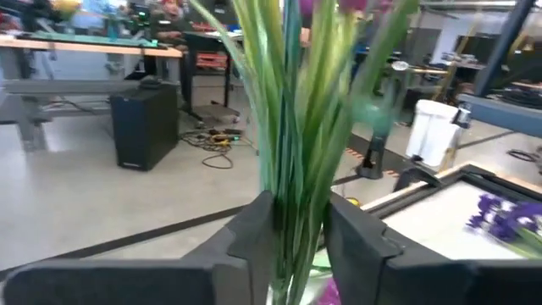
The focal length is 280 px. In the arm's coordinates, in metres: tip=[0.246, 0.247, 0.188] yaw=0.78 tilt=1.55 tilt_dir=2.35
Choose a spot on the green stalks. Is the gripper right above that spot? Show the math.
Green stalks: pixel (291, 127)
Going straight down, the gripper lands at: (298, 202)
Gap right in the image ~ -0.008 m
Gap up in the image ~ -0.003 m
Image right, in the arm's axes = (cos(yaw), sin(yaw)) = (cos(0.78), sin(0.78)) = (0.711, 0.703)
Image up, in the arm's axes = (-sin(yaw), cos(yaw)) = (-0.703, 0.711)
Move = gap right * image right + gap up * image up = -0.008 * (0.711, 0.703) + (-0.003) * (-0.703, 0.711) = (-0.004, -0.008) m
New position = tip + move = (0.246, 0.247) + (-0.004, -0.008) = (0.242, 0.239) m
Distance to move = sqrt((-0.004)**2 + (-0.008)**2) = 0.009 m
Lined up (within 0.02 m)? 0.009 < 0.02, so yes
